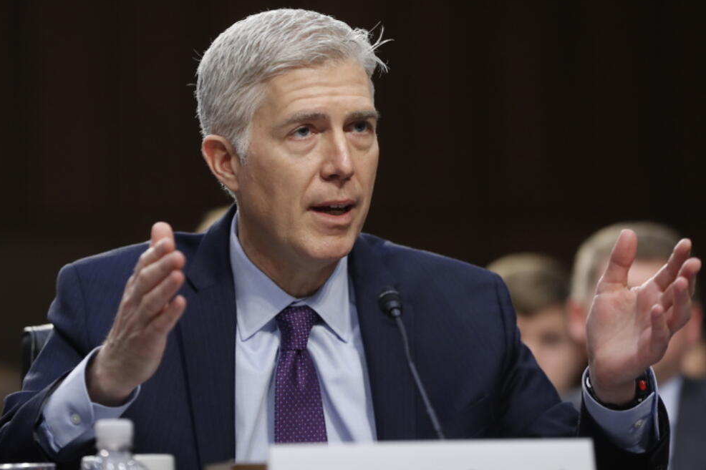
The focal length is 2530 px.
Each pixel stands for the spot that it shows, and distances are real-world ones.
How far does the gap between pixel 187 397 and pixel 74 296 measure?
40cm

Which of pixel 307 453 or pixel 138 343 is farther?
pixel 138 343

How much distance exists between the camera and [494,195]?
1857 cm

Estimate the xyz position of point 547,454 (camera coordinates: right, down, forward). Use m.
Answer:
(0.25, 0.28, 3.27)

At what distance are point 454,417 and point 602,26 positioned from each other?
13952mm

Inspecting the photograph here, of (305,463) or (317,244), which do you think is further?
(317,244)

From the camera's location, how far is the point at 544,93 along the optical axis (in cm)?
1855

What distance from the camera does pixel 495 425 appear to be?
5.04 metres

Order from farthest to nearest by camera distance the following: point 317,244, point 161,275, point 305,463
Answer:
1. point 317,244
2. point 161,275
3. point 305,463

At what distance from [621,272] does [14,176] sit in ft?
47.9

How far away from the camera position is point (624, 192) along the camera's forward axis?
18.4 meters

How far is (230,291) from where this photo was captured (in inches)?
200

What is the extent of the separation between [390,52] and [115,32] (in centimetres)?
201

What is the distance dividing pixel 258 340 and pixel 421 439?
0.44 m

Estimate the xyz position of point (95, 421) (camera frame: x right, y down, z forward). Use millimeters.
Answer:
(-405, 294, 3988)

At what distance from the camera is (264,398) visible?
487 cm

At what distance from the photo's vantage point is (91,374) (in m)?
4.00

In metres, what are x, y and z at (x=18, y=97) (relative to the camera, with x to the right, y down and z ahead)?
(-2.44, -1.00, 18.43)

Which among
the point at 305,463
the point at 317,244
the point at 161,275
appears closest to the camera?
the point at 305,463

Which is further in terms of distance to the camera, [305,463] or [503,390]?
[503,390]

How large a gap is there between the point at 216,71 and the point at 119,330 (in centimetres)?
142

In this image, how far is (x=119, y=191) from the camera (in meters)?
18.3

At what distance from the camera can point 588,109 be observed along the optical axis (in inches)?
726
